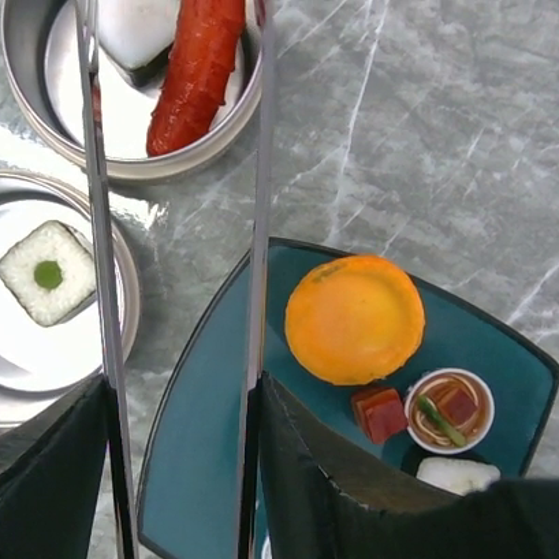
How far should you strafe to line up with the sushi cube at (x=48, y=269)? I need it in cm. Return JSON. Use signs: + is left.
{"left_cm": 6.7}
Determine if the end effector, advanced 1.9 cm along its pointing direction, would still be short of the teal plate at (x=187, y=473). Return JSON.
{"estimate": true}
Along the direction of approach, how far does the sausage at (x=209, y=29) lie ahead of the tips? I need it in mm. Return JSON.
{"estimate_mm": 153}
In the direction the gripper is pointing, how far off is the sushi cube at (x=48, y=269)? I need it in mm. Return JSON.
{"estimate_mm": 98}
